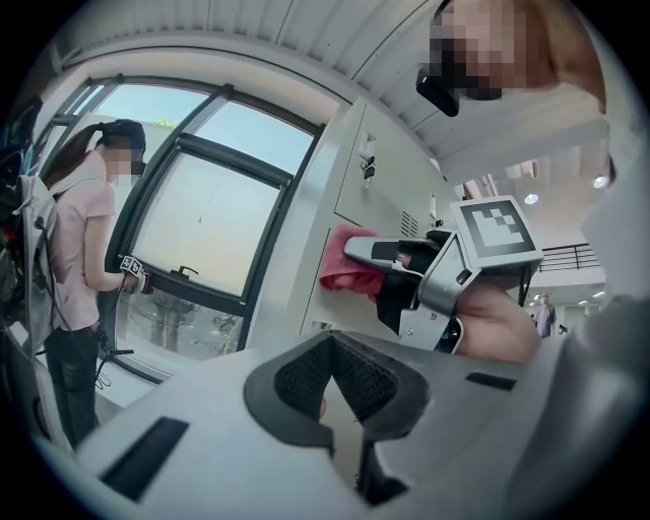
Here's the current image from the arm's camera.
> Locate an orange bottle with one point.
Not in frame
> Where in the image do you see the bunched pink cloth, and how far from the camera (in centimeters)?
<345, 269>, 18 cm
> What depth does the camera see the surface at <467, 267> at, in centimeters? Just the number.
8
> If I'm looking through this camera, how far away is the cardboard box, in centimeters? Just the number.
Not in this picture
